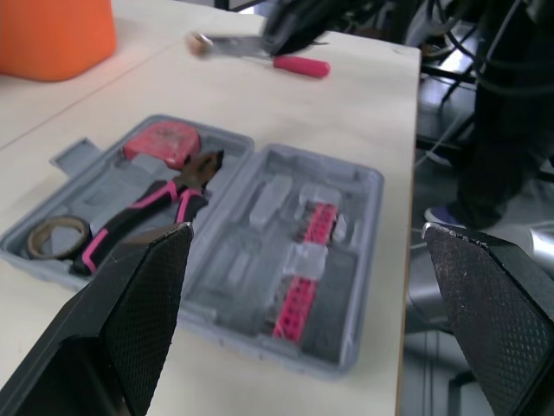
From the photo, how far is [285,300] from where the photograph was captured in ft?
0.715

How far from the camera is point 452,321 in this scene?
0.284 ft

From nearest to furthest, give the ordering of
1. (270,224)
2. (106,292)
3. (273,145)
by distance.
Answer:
(106,292)
(270,224)
(273,145)

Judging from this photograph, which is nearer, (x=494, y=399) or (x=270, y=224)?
(x=494, y=399)

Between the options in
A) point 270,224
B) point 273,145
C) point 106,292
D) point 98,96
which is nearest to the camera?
point 106,292

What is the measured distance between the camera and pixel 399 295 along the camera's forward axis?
24.4 cm

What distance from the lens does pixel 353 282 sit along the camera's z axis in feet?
0.792

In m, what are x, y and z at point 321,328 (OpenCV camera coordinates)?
(0.028, 0.077, 0.217)

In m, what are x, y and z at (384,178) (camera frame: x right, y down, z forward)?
(0.098, -0.027, 0.314)

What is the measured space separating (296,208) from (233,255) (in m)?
0.070

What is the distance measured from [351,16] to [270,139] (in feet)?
0.496

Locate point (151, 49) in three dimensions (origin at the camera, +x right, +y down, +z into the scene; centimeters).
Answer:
(-19.1, -23.6, 51.0)

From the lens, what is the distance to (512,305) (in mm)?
65

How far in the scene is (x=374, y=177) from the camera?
31.2cm

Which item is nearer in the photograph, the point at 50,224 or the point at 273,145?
the point at 50,224

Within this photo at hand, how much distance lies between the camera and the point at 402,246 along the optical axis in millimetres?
277

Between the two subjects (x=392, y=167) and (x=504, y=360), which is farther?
(x=392, y=167)

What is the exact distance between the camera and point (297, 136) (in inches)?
14.80

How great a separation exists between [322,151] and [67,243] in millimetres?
246

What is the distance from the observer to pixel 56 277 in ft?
0.698

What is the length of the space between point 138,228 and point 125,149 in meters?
0.095

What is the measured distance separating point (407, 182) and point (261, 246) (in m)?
0.171

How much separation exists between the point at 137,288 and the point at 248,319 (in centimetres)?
16.0
